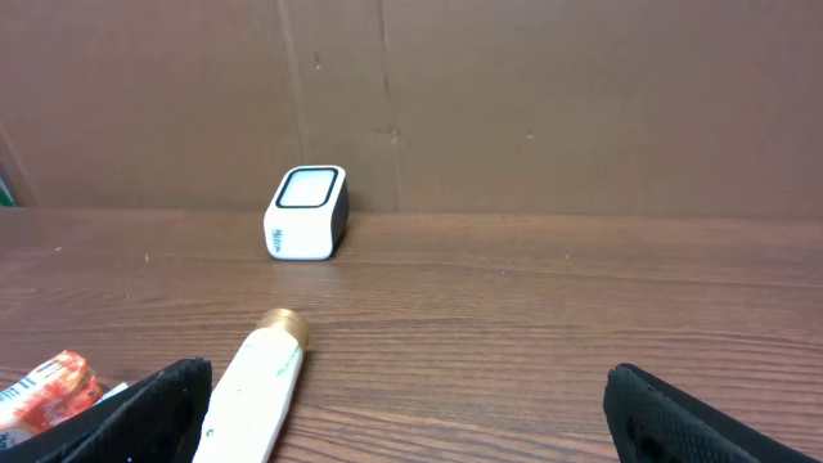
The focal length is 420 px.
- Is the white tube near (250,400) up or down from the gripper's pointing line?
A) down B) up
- A
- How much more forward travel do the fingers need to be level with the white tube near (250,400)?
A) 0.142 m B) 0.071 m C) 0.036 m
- A
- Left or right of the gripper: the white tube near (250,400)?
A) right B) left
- B
